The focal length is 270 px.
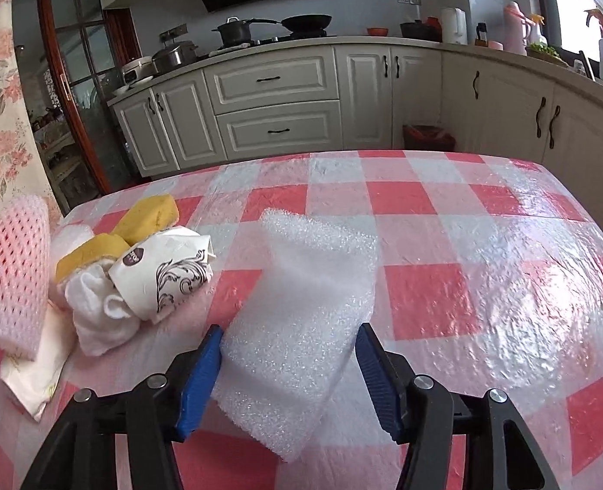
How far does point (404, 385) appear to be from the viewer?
7.0 centimetres

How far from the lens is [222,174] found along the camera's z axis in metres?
0.31

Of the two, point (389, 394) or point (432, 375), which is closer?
point (389, 394)

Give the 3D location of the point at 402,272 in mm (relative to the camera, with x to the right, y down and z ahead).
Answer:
(67, 18, 169)

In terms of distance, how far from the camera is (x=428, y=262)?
17.2 centimetres

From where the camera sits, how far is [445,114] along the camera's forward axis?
1.18 m

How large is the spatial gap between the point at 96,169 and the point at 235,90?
3.649ft

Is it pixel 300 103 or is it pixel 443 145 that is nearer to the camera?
pixel 443 145

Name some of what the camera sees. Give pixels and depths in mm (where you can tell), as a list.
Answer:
- net [19,272]
- white foam sheet [305,307]: 110 mm
- red-and-white tablecloth [483,259]: 166 mm
- crumpled paper cup [167,277]: 136 mm

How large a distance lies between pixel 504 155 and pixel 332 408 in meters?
1.02

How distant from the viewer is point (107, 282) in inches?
5.09

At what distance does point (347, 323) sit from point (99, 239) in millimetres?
172

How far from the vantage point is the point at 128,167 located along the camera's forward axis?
1808mm

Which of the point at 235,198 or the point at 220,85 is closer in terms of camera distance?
the point at 235,198

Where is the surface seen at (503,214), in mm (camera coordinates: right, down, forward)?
(193, -33, 202)

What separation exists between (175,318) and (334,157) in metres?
0.24

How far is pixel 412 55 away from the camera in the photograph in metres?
1.06

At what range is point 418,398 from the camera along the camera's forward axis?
6.4 centimetres
